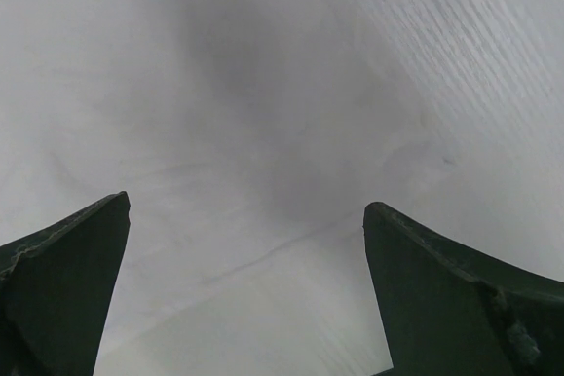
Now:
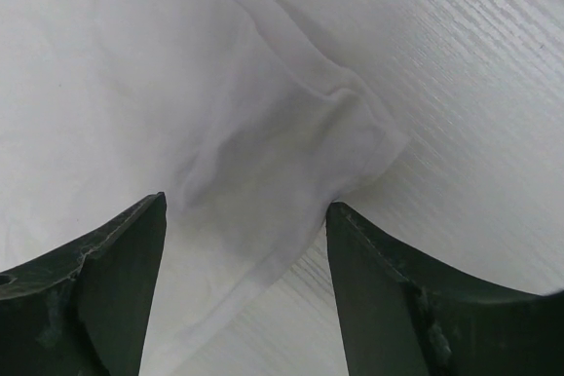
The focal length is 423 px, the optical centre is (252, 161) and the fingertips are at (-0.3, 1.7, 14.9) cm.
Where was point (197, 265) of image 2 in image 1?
[217, 225]
